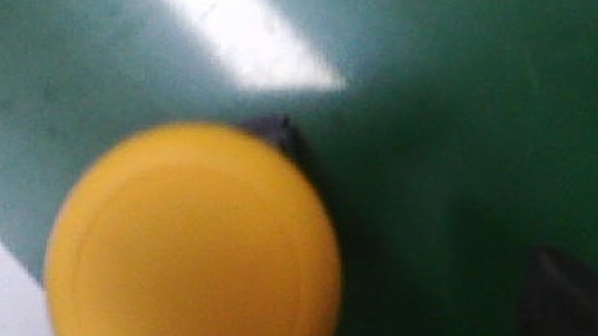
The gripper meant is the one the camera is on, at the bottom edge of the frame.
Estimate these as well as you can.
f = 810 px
In the wrist camera image, what side-to-side and up-down translation aligns the tool tip with the yellow button seen at (193, 272), in m? Number only. Positive means right and up. -> -0.008, +0.015
